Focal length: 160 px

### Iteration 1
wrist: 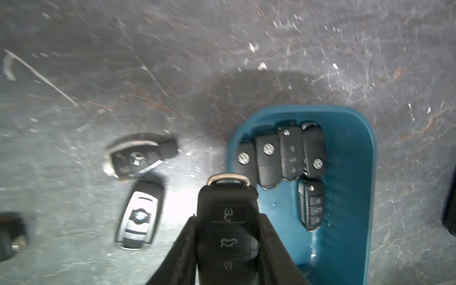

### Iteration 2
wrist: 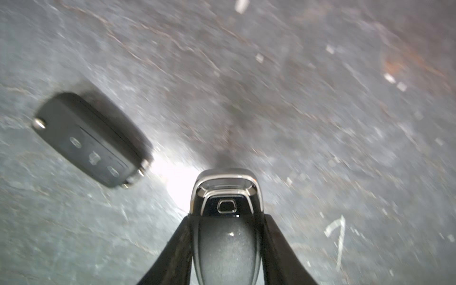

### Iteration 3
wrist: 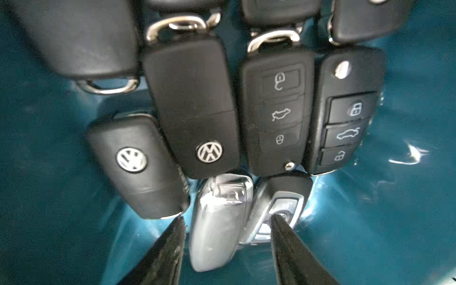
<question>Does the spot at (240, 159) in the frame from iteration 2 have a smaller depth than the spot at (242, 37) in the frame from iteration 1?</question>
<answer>yes</answer>
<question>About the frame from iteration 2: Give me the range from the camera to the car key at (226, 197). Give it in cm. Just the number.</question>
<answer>7.9</answer>
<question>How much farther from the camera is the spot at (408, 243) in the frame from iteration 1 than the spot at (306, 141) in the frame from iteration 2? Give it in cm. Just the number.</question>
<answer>15.8</answer>
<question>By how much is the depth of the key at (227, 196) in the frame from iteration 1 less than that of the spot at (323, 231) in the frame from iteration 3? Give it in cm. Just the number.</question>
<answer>4.3</answer>
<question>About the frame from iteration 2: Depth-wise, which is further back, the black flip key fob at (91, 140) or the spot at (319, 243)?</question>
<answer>spot at (319, 243)</answer>
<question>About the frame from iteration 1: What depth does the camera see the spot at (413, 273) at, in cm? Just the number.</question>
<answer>30.4</answer>
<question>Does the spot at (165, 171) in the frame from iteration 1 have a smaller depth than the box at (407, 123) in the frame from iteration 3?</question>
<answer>no</answer>
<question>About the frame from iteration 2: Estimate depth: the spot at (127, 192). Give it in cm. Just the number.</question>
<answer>12.9</answer>
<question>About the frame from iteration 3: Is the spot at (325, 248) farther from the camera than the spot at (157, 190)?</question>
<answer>yes</answer>
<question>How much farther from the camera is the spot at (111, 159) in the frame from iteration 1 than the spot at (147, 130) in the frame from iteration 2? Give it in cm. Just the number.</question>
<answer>4.5</answer>
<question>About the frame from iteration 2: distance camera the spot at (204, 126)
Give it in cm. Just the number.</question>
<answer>12.2</answer>
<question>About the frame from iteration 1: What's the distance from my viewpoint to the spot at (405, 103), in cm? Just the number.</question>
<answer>26.3</answer>
